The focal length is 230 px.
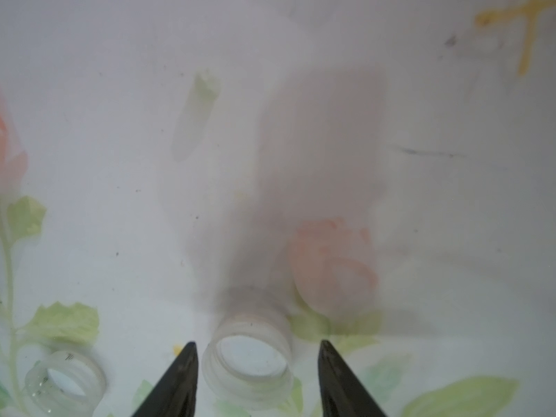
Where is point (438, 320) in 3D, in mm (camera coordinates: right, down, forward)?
(62, 41, 96)

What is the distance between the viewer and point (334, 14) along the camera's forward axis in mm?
72

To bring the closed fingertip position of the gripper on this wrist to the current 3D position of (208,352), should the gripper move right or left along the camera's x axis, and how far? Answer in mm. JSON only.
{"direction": "left", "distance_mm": 27}

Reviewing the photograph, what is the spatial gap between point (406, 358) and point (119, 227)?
0.13m

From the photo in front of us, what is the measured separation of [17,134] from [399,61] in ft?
0.48

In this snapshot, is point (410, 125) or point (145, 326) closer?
point (410, 125)

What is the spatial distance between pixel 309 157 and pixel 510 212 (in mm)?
67

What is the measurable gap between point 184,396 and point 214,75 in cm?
9.8

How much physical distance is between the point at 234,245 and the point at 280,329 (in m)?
0.04

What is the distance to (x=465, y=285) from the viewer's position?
91mm

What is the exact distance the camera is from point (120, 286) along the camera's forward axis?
0.346ft

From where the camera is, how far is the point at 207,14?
7.3 cm

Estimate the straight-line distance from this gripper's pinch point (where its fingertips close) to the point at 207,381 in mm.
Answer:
49

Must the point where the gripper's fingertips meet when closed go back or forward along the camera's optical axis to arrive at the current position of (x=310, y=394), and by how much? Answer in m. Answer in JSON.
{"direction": "forward", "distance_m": 0.020}

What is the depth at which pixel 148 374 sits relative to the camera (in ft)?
0.39

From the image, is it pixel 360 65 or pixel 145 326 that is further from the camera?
pixel 145 326

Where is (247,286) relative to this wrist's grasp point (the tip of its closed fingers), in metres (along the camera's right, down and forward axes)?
(-0.006, -0.023, 0.006)

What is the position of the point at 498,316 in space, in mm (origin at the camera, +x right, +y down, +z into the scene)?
(82, 38, 93)

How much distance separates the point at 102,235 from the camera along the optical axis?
0.10 meters

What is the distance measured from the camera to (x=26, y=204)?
0.10 meters

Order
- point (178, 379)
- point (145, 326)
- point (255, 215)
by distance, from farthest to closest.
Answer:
1. point (145, 326)
2. point (255, 215)
3. point (178, 379)

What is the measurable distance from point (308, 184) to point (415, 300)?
60 millimetres

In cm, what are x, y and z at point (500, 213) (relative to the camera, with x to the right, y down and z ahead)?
(7.2, 0.2, 8.3)

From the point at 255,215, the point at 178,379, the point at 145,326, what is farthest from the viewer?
the point at 145,326

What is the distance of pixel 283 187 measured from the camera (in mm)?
86

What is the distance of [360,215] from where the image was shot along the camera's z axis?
3.41 inches
